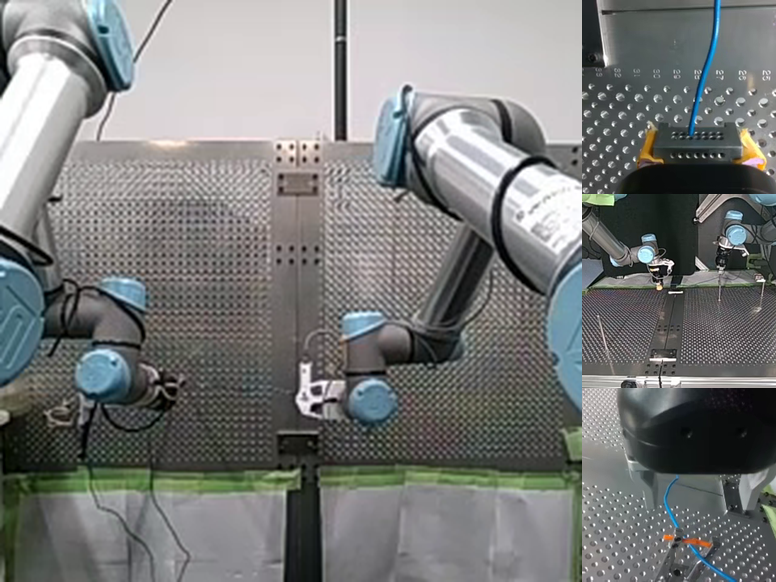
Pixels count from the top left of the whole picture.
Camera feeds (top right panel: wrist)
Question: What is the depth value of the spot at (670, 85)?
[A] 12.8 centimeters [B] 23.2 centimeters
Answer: B

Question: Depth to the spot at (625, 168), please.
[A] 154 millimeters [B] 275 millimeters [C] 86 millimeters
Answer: B

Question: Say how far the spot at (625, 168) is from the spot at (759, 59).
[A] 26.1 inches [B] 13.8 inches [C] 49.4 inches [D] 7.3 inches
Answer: D

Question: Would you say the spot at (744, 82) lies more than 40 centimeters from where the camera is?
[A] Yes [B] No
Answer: B

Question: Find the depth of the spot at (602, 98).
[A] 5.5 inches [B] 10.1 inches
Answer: B

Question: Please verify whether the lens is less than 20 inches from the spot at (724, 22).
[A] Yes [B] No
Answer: A

